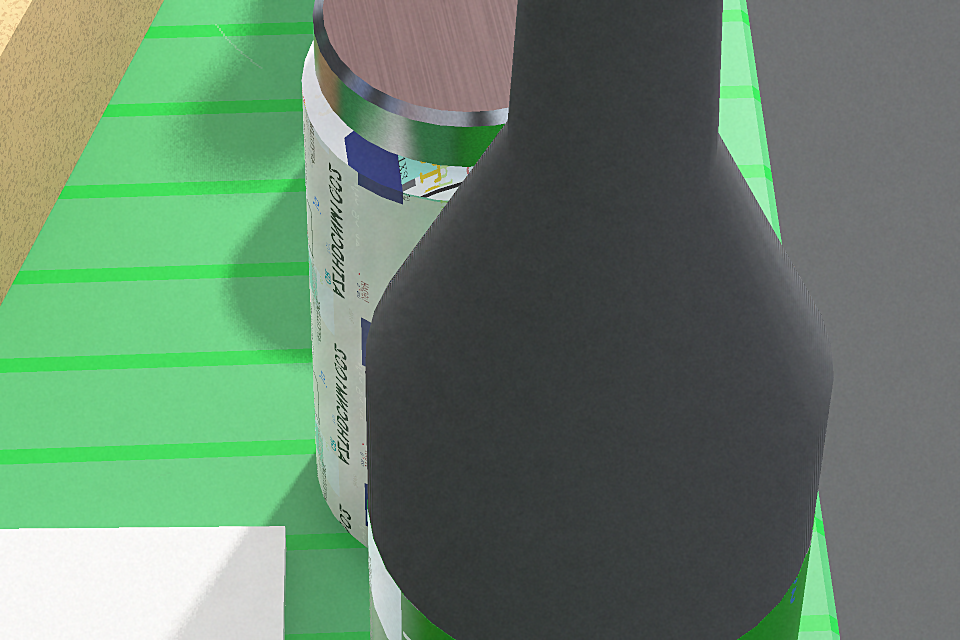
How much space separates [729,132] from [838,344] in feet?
3.39

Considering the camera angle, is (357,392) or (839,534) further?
(839,534)

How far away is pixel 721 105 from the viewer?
2.818ft

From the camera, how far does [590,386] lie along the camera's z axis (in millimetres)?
525

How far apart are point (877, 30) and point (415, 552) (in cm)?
150.6

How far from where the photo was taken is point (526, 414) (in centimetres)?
53.0

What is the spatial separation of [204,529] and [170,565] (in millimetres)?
12

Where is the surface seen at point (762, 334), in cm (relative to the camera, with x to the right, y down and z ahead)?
(4.4, 0.2, 53.5)

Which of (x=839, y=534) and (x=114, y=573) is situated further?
(x=839, y=534)

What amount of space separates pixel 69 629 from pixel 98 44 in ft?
0.53

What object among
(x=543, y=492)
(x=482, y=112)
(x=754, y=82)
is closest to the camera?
(x=543, y=492)

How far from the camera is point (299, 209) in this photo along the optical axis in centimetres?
83.5

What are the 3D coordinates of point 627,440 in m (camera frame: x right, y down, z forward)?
(0.023, 0.018, 0.529)

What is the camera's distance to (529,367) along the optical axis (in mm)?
527

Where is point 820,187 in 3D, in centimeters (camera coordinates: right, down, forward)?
(19.2, -7.5, 195.1)

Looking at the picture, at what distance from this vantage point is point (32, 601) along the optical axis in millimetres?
748

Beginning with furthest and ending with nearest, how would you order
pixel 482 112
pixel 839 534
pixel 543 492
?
1. pixel 839 534
2. pixel 482 112
3. pixel 543 492

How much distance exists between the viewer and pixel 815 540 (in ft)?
2.53

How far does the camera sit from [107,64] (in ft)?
2.78

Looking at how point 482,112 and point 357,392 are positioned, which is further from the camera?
point 357,392

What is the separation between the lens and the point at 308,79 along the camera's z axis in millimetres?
684

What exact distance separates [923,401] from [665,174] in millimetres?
1360

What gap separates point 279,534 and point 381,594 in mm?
174
